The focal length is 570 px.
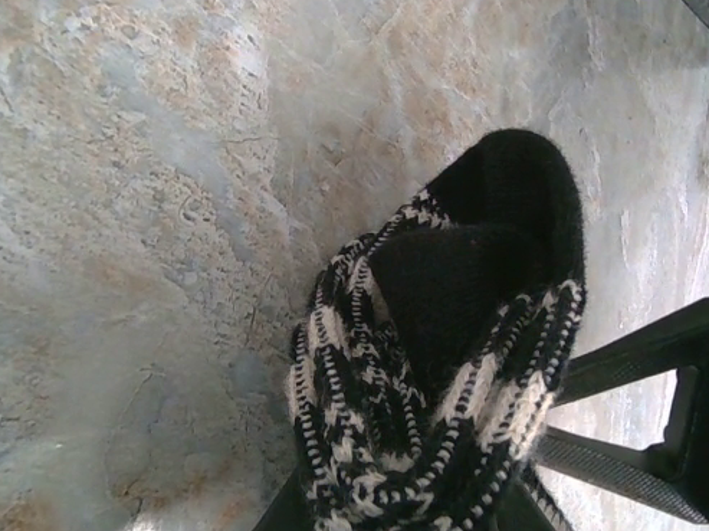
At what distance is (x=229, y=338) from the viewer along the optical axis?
0.10 metres

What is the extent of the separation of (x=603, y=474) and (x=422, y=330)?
10.2cm

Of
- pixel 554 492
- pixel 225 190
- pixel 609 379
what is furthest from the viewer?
pixel 554 492

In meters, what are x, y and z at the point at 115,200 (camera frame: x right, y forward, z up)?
(-0.034, 0.082, 0.009)

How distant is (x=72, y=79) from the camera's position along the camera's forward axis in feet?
0.25

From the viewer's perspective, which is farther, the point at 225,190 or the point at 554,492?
the point at 554,492

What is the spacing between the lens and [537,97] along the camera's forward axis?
0.516ft

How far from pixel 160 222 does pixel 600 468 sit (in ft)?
0.45

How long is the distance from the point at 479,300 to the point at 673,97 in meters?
0.21

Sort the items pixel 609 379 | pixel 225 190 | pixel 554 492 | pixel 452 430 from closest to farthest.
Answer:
1. pixel 452 430
2. pixel 225 190
3. pixel 609 379
4. pixel 554 492

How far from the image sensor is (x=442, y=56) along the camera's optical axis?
0.415ft

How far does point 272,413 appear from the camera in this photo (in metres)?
0.11

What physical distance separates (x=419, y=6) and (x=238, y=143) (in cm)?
5.5

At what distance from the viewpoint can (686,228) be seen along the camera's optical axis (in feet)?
0.90

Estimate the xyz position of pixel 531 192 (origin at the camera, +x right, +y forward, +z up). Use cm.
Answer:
(2.8, 8.7, 1.2)

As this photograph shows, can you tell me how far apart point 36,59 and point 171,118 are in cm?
1.9

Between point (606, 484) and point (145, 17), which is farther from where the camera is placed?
point (606, 484)

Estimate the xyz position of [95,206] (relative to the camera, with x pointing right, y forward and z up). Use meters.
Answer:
(-0.036, 0.080, 0.008)

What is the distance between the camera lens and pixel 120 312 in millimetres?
84

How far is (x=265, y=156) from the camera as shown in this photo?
9.8 cm

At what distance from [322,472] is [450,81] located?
94 millimetres

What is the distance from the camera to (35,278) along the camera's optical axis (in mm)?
76

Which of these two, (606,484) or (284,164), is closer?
(284,164)
